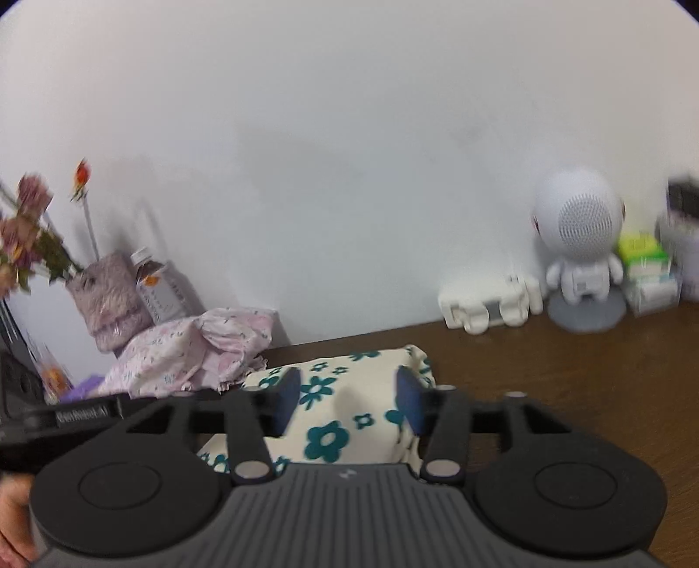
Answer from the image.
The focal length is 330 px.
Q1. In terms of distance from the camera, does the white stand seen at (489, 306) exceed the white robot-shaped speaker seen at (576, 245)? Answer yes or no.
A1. Yes

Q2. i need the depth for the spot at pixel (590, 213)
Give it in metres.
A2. 0.189 metres

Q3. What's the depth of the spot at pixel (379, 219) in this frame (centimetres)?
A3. 32.7 centimetres

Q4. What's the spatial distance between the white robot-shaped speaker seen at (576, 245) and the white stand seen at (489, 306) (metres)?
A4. 0.104 metres

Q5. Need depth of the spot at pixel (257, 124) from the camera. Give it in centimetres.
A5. 31.5 centimetres

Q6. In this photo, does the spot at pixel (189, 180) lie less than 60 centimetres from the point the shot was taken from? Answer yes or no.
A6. Yes

